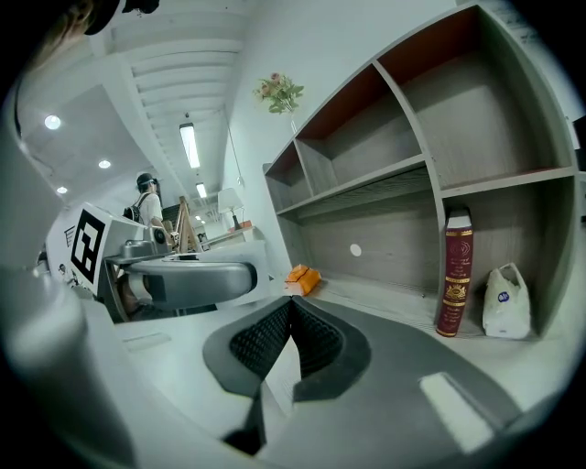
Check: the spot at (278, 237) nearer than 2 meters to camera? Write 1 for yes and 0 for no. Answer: 1
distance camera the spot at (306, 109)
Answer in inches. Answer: 17.6 inches
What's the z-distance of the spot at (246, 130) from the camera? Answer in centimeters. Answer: 106.5 centimeters
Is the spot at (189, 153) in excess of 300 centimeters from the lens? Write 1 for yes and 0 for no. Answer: 0
